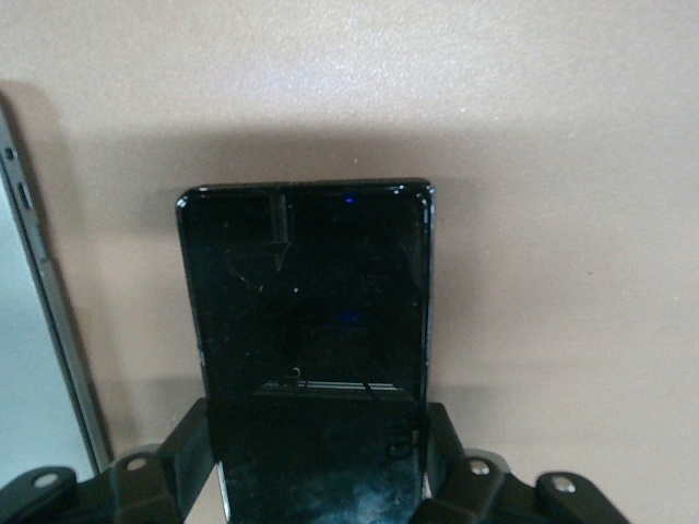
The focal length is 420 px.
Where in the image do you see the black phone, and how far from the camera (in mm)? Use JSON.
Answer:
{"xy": [307, 295], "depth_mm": 118}

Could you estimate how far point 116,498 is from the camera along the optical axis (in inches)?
3.88

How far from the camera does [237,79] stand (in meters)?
0.121

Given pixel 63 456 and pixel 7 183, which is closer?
pixel 7 183

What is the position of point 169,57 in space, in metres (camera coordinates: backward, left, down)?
(-0.119, 0.052, -0.059)

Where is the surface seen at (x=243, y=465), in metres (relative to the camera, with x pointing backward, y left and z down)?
(-0.135, 0.035, 0.065)

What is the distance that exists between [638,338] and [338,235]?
0.367 ft

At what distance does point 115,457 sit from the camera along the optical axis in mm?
167

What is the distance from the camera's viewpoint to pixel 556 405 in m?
0.153

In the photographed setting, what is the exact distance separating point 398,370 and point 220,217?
0.216 ft

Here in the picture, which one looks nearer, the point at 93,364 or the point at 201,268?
the point at 201,268

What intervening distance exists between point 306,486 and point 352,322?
0.195ft

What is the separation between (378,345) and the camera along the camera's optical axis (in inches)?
4.75

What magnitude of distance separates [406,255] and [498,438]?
3.59 inches

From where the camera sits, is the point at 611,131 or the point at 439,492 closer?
the point at 439,492

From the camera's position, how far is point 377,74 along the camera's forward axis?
119 millimetres

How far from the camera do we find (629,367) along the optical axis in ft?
0.483

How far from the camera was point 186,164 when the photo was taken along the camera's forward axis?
5.06 inches
